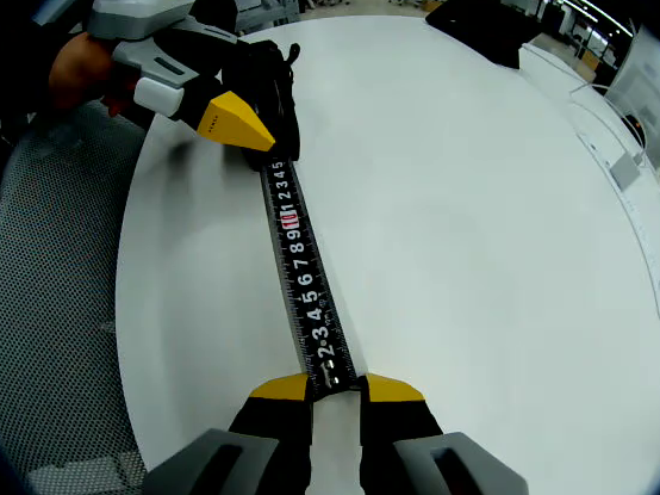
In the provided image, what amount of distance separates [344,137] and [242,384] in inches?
7.47

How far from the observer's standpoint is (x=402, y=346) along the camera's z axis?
0.127 metres

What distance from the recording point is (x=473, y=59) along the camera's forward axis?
0.272 m

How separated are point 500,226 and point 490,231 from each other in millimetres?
13

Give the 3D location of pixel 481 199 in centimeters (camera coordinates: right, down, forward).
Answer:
(11.3, -3.6, 16.1)

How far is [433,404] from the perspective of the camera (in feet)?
0.365

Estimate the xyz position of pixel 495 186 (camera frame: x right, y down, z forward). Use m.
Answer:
(0.131, -0.049, 0.166)

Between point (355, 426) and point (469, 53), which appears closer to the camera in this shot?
point (355, 426)

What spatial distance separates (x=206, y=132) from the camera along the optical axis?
13.5 cm

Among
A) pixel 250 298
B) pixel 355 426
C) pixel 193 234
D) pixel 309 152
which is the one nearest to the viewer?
pixel 355 426

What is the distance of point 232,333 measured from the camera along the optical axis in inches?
5.32

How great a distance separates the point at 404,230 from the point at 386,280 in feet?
0.115

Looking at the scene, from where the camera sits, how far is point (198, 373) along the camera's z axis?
0.411 ft

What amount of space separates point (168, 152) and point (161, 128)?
0.064 m

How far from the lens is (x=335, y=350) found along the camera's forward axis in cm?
11.0

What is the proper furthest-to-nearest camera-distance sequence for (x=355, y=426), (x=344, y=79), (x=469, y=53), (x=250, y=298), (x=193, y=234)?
1. (x=469, y=53)
2. (x=344, y=79)
3. (x=193, y=234)
4. (x=250, y=298)
5. (x=355, y=426)

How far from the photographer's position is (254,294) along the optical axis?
144 mm

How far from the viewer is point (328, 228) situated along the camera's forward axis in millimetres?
158

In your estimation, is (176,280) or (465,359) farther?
(176,280)

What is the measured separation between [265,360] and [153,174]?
20.6 cm

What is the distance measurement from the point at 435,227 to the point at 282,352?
121 millimetres

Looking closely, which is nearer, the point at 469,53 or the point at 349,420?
the point at 349,420

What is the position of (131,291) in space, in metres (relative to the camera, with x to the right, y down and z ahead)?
(-0.154, 0.034, 0.149)
